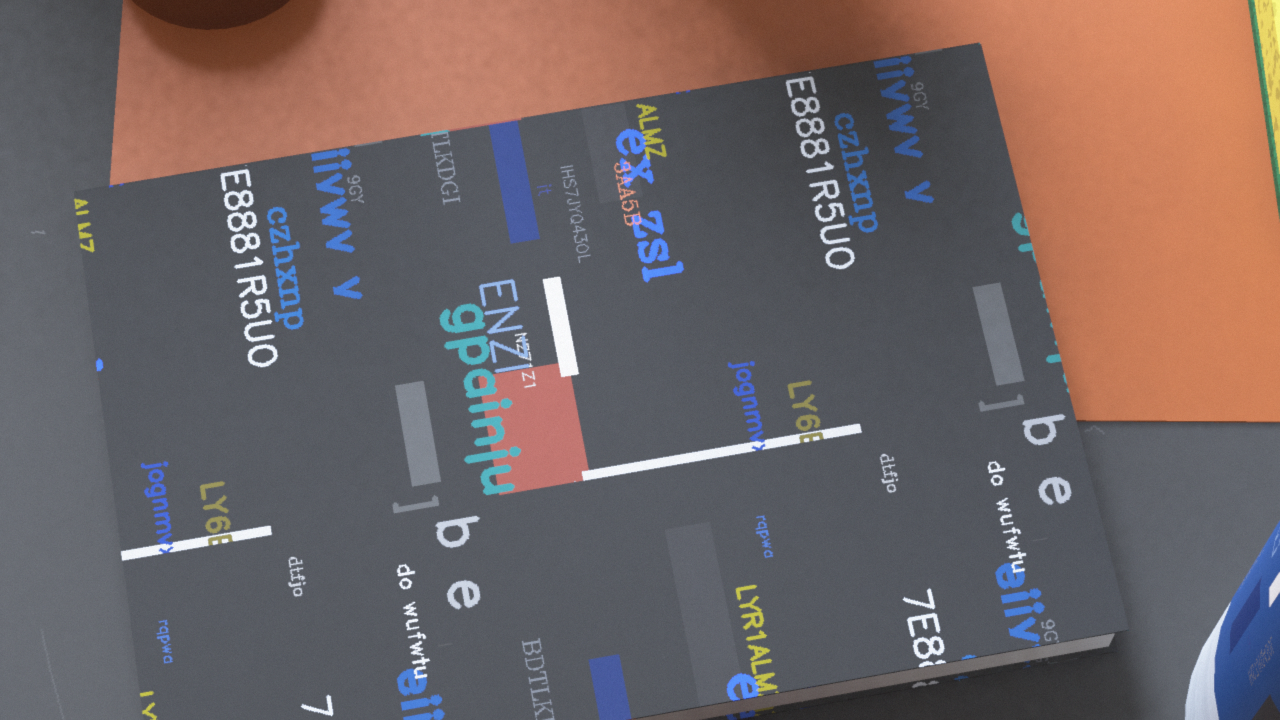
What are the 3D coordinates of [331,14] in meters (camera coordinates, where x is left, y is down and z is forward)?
(0.080, -0.090, 0.824)

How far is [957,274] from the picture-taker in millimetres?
777

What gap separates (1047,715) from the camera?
2.483 feet

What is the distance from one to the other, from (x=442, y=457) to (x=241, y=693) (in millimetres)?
74

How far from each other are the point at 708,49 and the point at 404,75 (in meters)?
0.079

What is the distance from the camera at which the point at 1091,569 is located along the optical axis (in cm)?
75.0

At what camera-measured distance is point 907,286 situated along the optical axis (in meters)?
0.776

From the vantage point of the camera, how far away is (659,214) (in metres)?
0.783

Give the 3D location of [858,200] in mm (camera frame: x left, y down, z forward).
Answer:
(-54, -40, 785)

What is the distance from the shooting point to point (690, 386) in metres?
0.766

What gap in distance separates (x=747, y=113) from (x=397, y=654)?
16.4cm

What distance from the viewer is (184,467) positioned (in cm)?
75.7

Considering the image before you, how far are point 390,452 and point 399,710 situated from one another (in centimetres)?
6.4

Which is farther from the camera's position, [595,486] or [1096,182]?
[1096,182]

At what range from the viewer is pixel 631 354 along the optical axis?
0.769m

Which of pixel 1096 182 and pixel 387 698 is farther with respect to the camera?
pixel 1096 182

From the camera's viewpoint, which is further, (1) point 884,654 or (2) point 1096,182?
(2) point 1096,182
